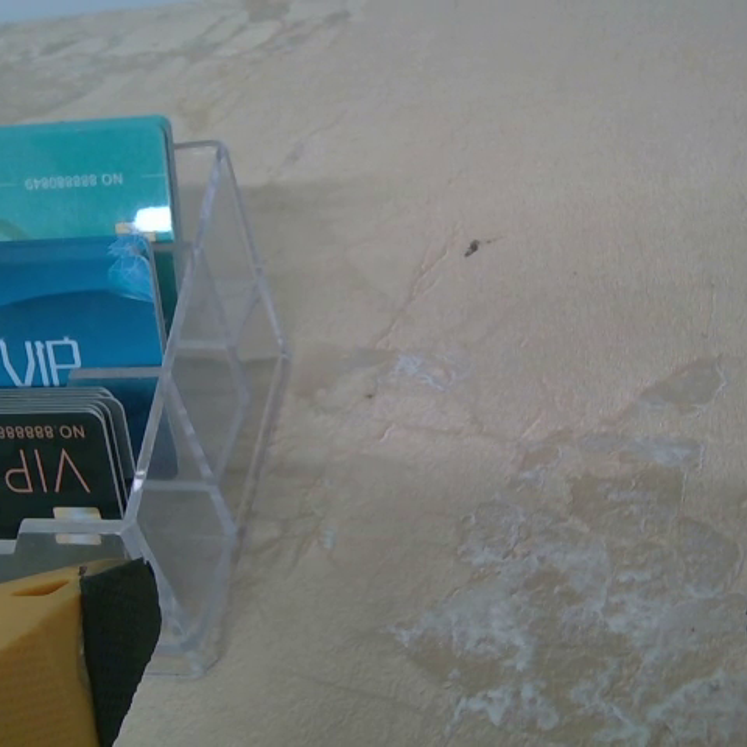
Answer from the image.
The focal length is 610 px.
The teal credit card seen at 97,178 is, relative to the gripper in this image, on the left.
The sideways direction that takes the gripper away from the black card seen at 21,466 is right.
Considering only the image's vertical axis, the way the black card seen at 21,466 lies from the blue card seen at 41,310 is down.
Best lateral move for the gripper to line up with the blue card seen at 41,310: left.
